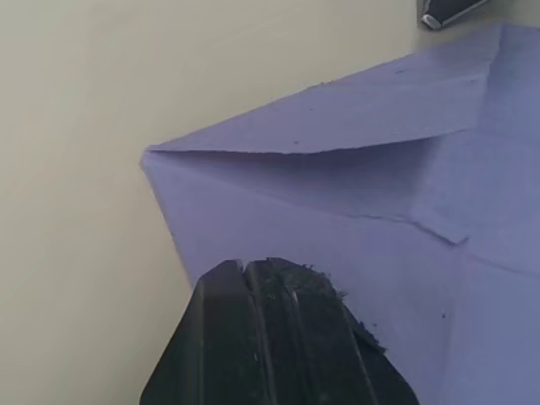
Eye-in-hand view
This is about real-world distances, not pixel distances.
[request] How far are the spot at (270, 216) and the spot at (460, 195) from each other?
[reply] Somewhere around 1.5 inches.
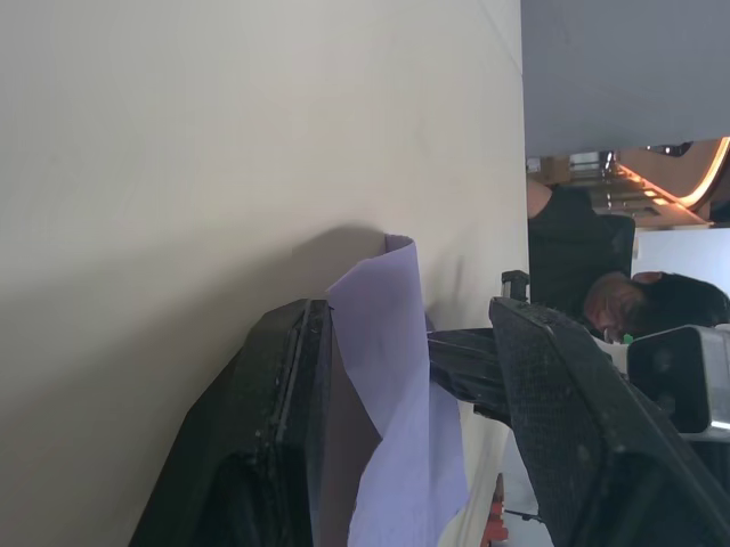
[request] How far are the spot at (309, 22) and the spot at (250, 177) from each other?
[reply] Somewhere around 1.7 inches.
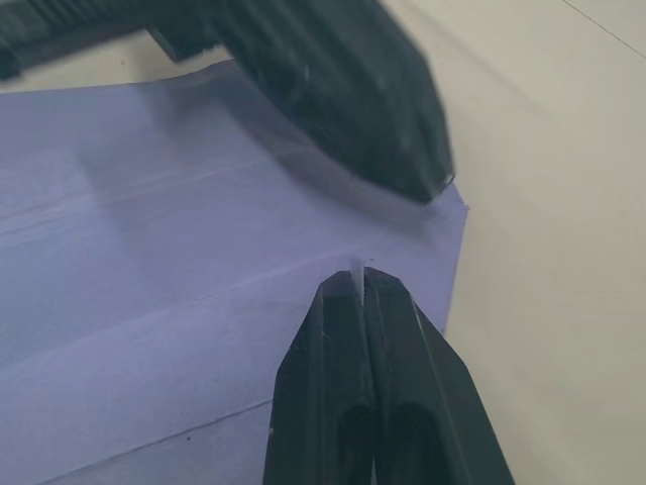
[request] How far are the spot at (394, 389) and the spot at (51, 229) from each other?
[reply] Somewhere around 3.8 inches.
